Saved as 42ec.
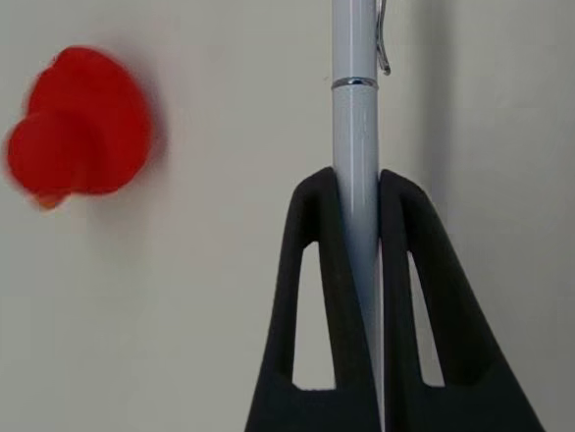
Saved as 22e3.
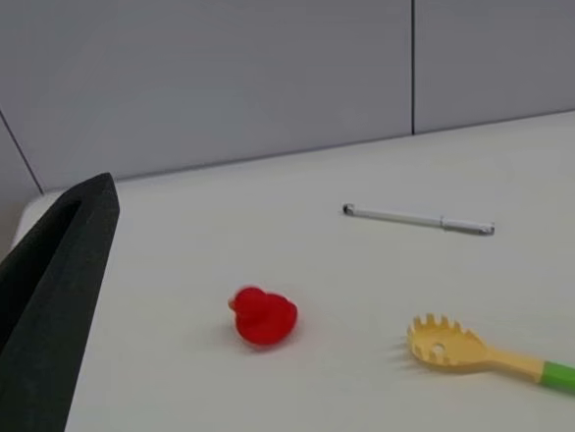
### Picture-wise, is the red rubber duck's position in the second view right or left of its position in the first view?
right

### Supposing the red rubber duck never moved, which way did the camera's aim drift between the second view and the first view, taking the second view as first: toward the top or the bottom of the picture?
the bottom

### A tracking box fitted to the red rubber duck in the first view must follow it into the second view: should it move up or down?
down

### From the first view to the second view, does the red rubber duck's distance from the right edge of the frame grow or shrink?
shrink

